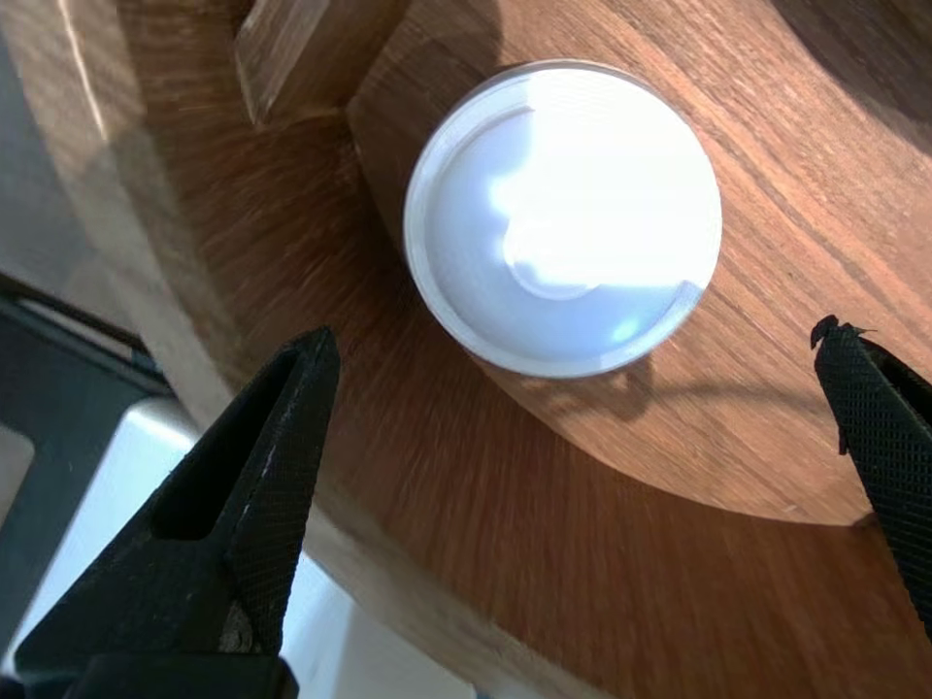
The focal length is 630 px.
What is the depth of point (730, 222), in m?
0.201
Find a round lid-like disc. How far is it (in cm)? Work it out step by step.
Pixel: (562, 219)
Endpoints: (444, 118), (678, 327)
Size in the image = √((678 − 444)² + (327 − 118)²) = 314 px
Real size ≈ 7.7 cm
Depth = focal length × real size / size in the image = 630 × 7.7 / 314 = 15.4 cm
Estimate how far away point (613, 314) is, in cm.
15.7
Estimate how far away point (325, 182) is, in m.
0.176
